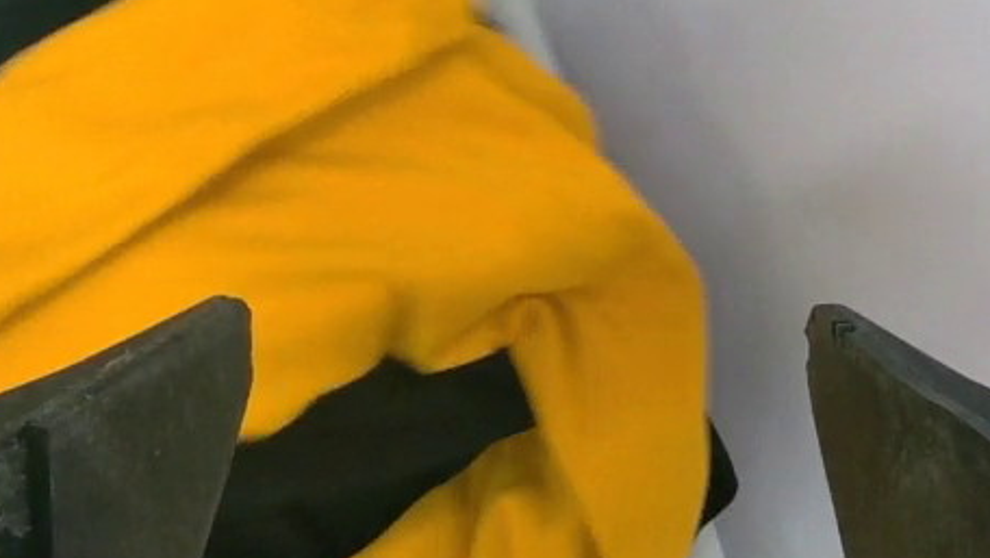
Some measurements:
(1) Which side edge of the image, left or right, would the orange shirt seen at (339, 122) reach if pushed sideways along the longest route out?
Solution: Right.
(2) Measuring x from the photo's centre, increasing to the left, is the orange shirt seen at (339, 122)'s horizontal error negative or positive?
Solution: Positive.
